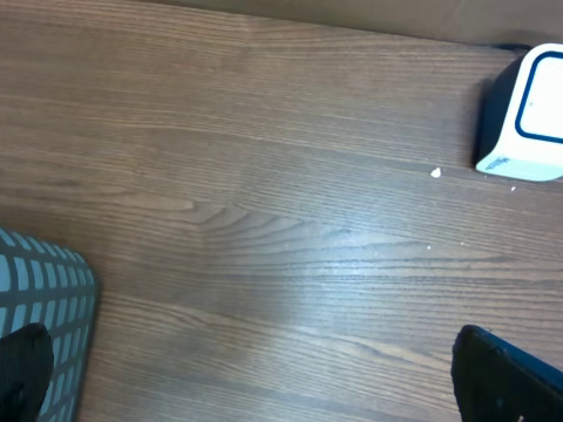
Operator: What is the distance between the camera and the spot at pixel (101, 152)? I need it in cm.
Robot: Estimated at 45.8 cm.
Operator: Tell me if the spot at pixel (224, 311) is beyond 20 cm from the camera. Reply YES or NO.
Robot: YES
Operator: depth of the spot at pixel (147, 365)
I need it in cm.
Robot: About 42.1 cm from the camera.
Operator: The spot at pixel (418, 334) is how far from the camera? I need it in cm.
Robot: I'd estimate 44.0 cm.
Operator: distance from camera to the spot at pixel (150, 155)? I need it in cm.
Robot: It's roughly 46.0 cm from the lens.
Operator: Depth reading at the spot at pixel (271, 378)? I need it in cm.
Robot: The depth is 42.5 cm.
